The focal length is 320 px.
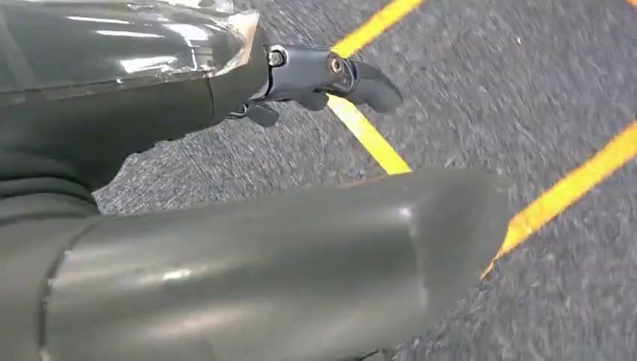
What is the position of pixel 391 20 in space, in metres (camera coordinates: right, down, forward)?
(0.123, -0.293, 0.581)

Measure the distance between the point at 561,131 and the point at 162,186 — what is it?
0.70 m

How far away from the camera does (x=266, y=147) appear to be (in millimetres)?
586

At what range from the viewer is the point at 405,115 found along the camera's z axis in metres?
0.56

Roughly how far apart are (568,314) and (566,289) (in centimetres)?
3.7

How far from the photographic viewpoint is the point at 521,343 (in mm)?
485

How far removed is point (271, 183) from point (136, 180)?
0.884ft

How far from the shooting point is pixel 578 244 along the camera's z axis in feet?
1.61

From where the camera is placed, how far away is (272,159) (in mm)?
583

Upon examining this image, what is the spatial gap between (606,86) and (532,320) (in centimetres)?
39.4

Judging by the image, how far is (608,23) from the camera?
1.736 ft

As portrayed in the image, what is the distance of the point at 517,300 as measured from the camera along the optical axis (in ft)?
1.62

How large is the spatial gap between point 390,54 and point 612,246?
46.7cm

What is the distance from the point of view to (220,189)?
0.59 metres

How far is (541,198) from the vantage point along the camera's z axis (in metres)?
0.51

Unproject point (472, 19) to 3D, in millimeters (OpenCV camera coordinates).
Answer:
(264, -287, 565)

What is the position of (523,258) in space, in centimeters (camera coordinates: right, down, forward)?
(31.4, 12.0, 50.1)

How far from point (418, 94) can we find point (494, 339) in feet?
1.36
